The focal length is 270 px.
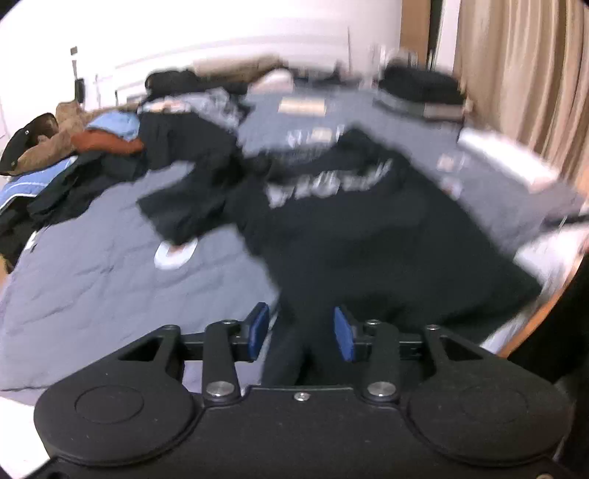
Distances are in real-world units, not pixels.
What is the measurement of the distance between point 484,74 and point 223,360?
213.9cm

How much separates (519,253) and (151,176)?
0.83 meters

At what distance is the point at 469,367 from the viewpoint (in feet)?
0.20

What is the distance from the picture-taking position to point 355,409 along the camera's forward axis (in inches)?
2.10

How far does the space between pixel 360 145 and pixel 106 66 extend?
1919 millimetres

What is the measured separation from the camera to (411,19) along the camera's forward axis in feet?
5.21

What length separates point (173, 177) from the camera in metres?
0.56

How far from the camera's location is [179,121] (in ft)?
2.22

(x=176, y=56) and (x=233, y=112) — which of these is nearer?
(x=233, y=112)

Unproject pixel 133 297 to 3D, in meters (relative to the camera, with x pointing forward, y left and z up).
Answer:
(0.321, 0.230, -0.073)

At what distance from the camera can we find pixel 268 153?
533 mm

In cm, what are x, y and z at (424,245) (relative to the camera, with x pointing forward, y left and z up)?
(38.5, -18.3, -0.3)

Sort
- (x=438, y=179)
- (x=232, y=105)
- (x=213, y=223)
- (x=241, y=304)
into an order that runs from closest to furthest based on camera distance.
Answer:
(x=241, y=304) → (x=213, y=223) → (x=438, y=179) → (x=232, y=105)

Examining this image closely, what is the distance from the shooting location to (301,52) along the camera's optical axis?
5.583 ft

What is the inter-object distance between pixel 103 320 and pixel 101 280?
75 millimetres

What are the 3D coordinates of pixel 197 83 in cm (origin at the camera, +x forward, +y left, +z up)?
(77.9, 35.8, 54.7)

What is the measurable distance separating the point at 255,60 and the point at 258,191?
55.78 inches

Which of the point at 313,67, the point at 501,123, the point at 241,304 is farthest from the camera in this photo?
the point at 313,67

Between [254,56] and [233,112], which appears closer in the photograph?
[233,112]

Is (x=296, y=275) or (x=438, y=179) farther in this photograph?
(x=438, y=179)

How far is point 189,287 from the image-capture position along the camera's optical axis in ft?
1.12

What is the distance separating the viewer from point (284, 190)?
0.50 metres

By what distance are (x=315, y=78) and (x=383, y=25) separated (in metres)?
1.05
